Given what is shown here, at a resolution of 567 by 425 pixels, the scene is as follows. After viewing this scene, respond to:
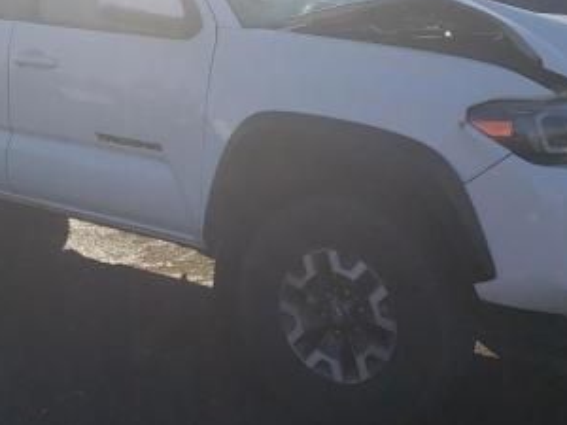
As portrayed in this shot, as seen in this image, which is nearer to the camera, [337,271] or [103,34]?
[337,271]

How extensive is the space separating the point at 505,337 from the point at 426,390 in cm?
34

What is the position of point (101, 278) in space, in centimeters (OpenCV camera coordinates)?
(-107, 39, 547)

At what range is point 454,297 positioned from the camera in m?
3.33

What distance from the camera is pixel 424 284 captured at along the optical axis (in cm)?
331

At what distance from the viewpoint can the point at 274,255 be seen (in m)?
3.63

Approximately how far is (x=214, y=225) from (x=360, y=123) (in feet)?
2.64

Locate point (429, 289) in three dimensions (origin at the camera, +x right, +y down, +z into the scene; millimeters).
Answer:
(499, 265, 3309)

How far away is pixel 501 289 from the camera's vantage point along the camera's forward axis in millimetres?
3242

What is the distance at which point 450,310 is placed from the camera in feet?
10.9

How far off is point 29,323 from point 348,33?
2213 millimetres

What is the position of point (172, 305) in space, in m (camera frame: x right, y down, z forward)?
(-0.59, 0.50, 5.05)

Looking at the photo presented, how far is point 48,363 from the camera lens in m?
4.15

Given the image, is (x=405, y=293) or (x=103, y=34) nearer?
(x=405, y=293)

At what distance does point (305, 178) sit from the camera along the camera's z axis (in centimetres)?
363

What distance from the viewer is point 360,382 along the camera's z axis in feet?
11.5

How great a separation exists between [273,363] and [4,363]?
4.16 feet

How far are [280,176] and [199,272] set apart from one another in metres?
2.11

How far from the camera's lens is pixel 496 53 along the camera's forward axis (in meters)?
3.44

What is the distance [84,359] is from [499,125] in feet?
7.00
